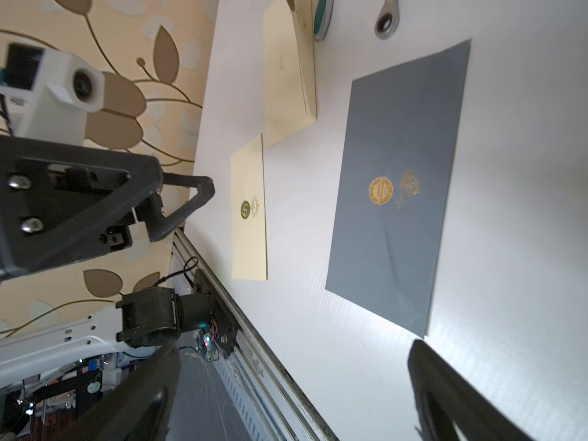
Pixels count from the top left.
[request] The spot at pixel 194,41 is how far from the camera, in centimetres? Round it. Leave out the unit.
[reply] 61
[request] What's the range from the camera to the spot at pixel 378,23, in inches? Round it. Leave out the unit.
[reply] 10
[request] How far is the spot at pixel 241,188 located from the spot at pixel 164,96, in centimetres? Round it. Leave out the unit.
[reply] 37
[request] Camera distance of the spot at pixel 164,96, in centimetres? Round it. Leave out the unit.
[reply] 61
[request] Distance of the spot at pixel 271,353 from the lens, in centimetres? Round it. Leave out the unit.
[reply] 37
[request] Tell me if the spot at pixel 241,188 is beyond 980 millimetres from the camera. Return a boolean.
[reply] false
